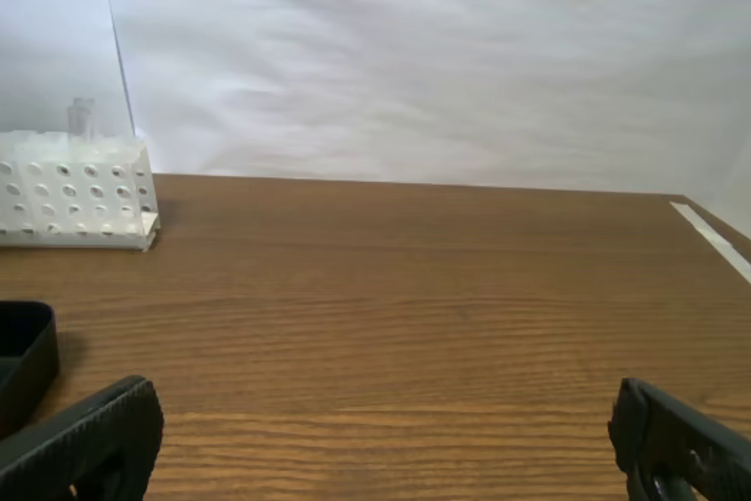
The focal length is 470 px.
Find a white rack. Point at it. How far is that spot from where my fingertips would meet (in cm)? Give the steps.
Where the fingertips would meet: pixel (385, 406), depth ≈ 9.9 cm
White rack: pixel (45, 193), depth ≈ 41.3 cm
Forward = object depth - fingertip depth = 41.3 - 9.9 = 31.4 cm
Right of the fingertips ≈ -30.2 cm
Down from the fingertips ≈ -9.1 cm
Distance = sqrt(forward^2 + right^2 + down^2) = sqrt(31.4^2 + (-30.2)^2 + (-9.1)^2) = 44.5 cm
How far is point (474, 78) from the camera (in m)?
0.574
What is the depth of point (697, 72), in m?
0.605
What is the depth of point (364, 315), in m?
0.398
